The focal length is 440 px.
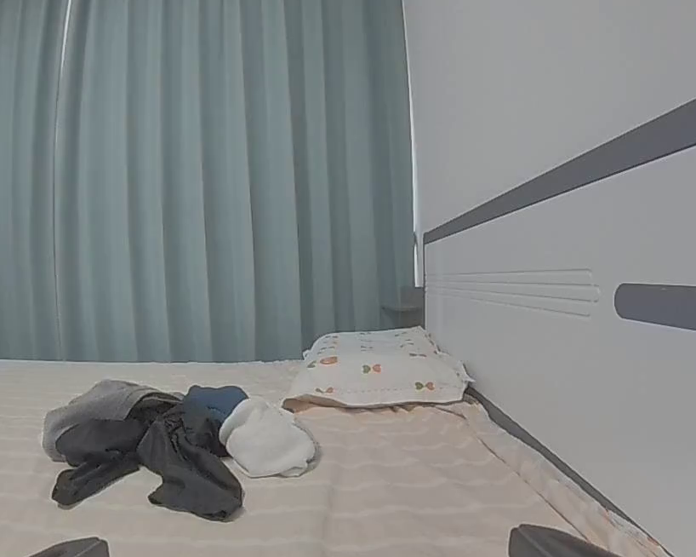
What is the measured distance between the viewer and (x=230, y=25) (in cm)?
190.4

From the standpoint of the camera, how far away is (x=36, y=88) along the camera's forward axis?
184.8 centimetres

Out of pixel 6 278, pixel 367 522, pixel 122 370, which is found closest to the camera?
pixel 367 522

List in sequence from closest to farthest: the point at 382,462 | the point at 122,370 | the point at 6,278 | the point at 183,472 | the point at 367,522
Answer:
the point at 367,522, the point at 183,472, the point at 382,462, the point at 122,370, the point at 6,278

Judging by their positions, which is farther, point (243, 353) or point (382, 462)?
point (243, 353)

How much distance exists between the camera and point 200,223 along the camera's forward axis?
6.205 ft

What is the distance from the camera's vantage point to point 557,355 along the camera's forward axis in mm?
620

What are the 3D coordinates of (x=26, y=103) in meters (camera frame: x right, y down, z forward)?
(-1.618, -0.943, 1.845)

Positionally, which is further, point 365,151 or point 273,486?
point 365,151

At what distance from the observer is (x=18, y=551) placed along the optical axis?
363mm

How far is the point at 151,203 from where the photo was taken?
6.169 ft

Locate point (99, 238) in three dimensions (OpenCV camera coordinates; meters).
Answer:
(-1.156, -0.203, 1.865)

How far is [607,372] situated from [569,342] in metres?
0.10

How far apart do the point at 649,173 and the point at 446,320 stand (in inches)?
35.50

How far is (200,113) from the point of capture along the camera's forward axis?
1.89 m

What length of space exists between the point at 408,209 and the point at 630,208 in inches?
60.11

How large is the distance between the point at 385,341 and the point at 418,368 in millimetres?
363

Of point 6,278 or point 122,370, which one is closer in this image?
point 122,370

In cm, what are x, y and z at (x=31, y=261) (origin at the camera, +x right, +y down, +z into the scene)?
(-154.4, -11.0, 184.1)

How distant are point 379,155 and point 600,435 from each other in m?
1.66

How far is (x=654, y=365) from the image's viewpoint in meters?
0.40

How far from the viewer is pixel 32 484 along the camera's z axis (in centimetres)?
52.9

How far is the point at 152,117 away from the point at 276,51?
650 millimetres
